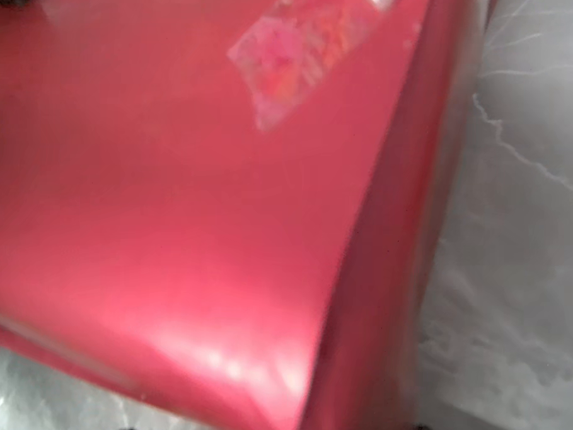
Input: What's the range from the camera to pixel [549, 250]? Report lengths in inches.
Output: 4.5in
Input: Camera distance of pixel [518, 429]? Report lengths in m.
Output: 0.098m
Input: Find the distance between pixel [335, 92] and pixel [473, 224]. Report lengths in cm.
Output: 8.3cm
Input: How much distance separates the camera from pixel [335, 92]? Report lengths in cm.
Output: 5.6cm
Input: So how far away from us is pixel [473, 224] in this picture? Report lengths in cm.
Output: 12.2cm
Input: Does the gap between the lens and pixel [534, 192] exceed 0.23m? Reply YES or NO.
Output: NO
